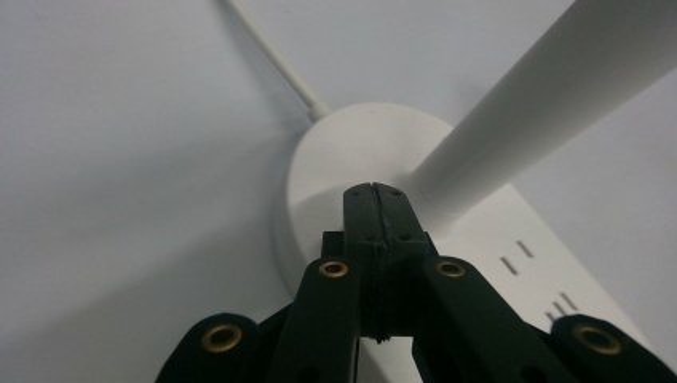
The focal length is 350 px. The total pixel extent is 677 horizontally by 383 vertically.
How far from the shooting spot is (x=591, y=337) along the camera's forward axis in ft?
0.187

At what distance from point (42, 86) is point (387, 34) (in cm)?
18.6

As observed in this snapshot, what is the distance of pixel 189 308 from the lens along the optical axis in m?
0.115

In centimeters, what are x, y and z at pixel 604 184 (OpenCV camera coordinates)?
(17.6, -0.5, 22.8)

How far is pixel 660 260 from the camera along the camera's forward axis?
0.209m

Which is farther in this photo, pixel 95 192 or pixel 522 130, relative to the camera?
pixel 95 192

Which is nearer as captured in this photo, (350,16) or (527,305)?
(527,305)

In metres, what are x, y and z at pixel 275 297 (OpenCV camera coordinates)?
(-0.023, 0.038, 0.126)

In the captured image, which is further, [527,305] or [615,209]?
[615,209]

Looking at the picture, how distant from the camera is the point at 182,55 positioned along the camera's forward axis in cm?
16.4

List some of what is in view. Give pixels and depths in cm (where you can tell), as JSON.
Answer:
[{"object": "round white tube", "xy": [545, 104], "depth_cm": 7.3}, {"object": "thin white cable", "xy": [273, 55]}]

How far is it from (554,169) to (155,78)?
0.754 feet

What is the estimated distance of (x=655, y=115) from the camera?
30.0 centimetres

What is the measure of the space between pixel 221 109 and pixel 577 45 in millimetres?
135

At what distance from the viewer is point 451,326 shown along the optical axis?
58 mm

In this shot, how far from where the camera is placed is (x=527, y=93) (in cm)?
7.4

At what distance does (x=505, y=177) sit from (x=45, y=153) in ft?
0.505

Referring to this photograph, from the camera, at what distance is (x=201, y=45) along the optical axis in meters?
0.171
